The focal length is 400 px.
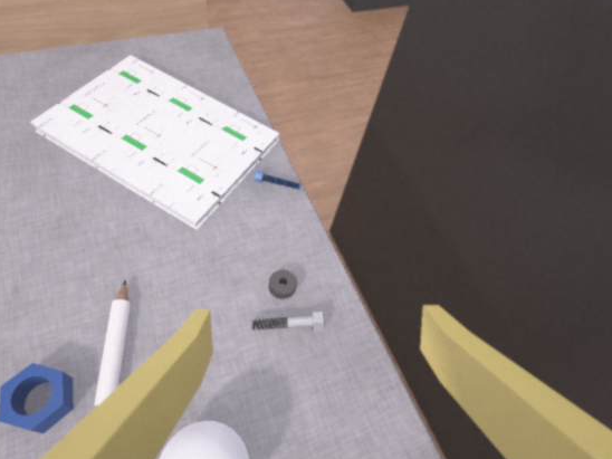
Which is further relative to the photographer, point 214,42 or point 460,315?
point 460,315

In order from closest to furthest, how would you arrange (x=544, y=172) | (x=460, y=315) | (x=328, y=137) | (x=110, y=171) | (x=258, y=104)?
(x=110, y=171) < (x=258, y=104) < (x=544, y=172) < (x=460, y=315) < (x=328, y=137)

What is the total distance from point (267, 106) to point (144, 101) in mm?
1086

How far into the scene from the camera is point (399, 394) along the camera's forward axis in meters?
0.31

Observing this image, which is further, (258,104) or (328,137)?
(328,137)

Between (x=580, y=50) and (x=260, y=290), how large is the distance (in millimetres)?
416

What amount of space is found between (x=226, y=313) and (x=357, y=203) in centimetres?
70.5

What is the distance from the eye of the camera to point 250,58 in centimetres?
160.5

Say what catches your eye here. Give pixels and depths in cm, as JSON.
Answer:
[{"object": "gear", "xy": [279, 288], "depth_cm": 33.5}, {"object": "book", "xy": [159, 139], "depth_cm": 40.4}, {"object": "marker", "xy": [113, 345], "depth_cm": 29.0}, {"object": "nut", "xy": [21, 390], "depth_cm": 26.7}, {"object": "bolt", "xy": [275, 180], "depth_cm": 40.1}]

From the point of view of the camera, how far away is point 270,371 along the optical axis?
0.31 meters

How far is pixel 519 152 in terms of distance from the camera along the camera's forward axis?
0.54m

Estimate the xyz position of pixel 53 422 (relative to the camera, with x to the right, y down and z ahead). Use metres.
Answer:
(-0.173, 0.132, 0.265)

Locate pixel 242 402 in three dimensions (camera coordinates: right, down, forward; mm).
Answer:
(-47, 129, 294)

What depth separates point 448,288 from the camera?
75.0 centimetres

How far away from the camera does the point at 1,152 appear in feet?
1.26

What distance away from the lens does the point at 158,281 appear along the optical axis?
1.100 feet

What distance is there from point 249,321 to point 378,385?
114 millimetres

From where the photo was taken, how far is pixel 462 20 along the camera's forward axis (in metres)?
0.56
